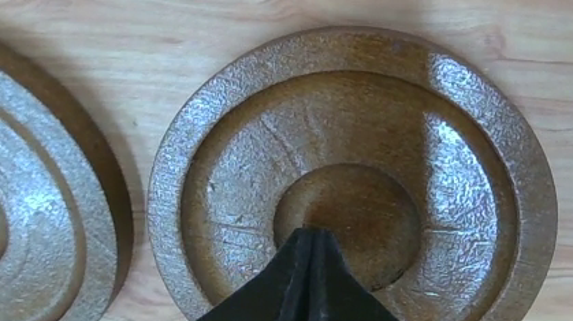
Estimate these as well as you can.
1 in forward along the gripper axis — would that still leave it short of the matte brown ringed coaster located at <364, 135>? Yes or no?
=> no
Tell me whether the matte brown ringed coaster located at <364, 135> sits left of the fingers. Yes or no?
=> no
